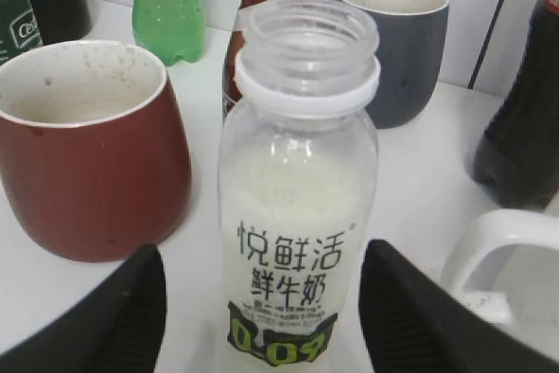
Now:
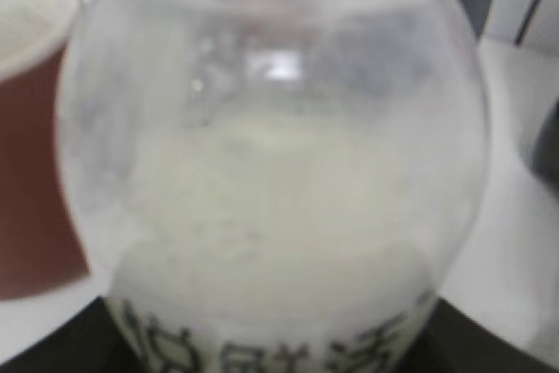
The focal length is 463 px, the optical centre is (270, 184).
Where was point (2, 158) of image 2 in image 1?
[111, 153]
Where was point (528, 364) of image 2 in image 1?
on the gripper
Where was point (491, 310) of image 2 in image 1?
[436, 262]
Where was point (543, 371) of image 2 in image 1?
on the gripper
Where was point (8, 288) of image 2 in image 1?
[102, 246]
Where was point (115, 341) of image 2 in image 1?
on the gripper
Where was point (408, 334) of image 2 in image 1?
on the gripper
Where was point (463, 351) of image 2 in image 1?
on the gripper
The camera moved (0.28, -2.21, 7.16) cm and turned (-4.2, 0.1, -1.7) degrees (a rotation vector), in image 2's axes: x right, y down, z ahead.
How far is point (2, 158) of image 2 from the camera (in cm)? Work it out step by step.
Match in image 1: (111, 153)
Lens distortion: small
Without the rotation = (111, 153) rotated by (4.2, -0.1, 1.7) degrees = (110, 114)
Disparity in x = 110 - 2 = 108 px
Pixels from centre = 110 - 270 = -160 px
Depth = (focal length × move right - pixels from centre × move ahead) / disparity = (463 × 0.28 - (-160) × 7.16) / 108 = (129.64 - (-1145.6)) / 108 = 1275.24 / 108 = 11.8 cm
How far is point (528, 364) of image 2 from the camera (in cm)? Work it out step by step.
Match in image 1: it moves with the camera, so can't triangulate
Depth ≈ 7.0 cm
